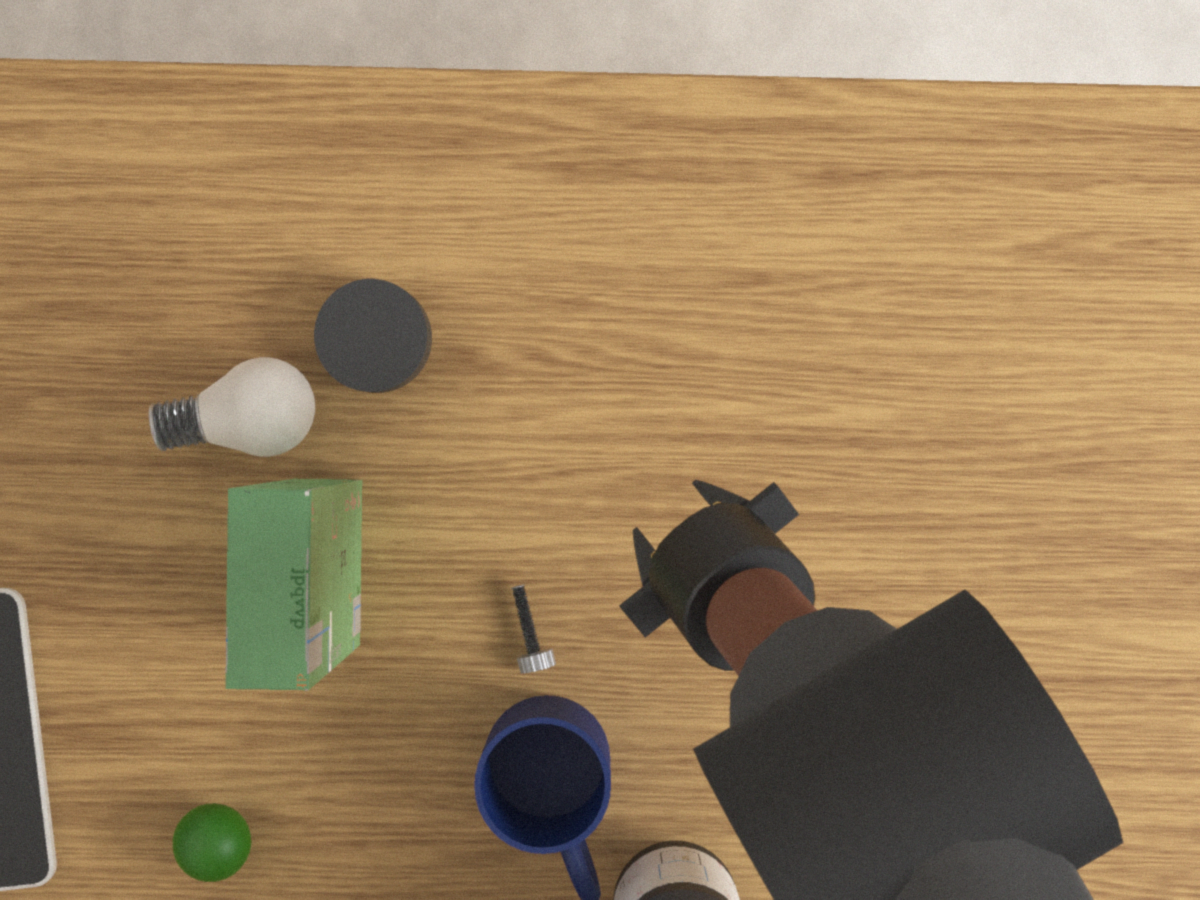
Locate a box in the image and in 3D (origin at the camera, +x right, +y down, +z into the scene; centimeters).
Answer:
(292, 581), at (-13.3, 5.7, 79.1)

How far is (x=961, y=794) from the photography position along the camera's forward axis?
1.900 feet

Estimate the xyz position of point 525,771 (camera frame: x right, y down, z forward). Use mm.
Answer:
(-39, 168, 959)

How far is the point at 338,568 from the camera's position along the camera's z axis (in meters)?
0.88

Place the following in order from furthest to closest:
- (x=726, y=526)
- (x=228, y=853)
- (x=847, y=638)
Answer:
(x=228, y=853), (x=726, y=526), (x=847, y=638)

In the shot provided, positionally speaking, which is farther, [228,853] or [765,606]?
[228,853]

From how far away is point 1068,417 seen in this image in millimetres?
961

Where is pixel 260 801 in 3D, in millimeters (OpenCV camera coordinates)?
(-178, 184, 963)

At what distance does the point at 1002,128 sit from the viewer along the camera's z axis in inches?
37.78

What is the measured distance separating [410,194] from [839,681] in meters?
0.44

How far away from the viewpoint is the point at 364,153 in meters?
0.96

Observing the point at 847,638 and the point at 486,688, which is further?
the point at 486,688

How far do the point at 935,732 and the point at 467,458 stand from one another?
424 mm

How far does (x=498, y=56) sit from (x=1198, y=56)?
24.52 inches

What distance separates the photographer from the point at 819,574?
3.155 feet

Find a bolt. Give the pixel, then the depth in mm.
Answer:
(531, 641), 949 mm

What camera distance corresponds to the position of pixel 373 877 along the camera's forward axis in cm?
96.3

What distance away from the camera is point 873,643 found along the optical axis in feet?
2.06

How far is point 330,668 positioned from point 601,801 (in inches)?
5.94
